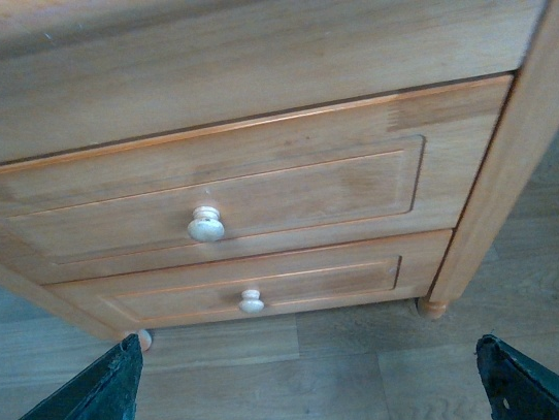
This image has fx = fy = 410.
1. With the gripper opened to 4 cm, will the round knob at x=206, y=229 fit between the fingers?
Yes
2. Find the distance between the round knob at x=206, y=229 and the camera. (Unit: centimeters) Digits only.
27.4
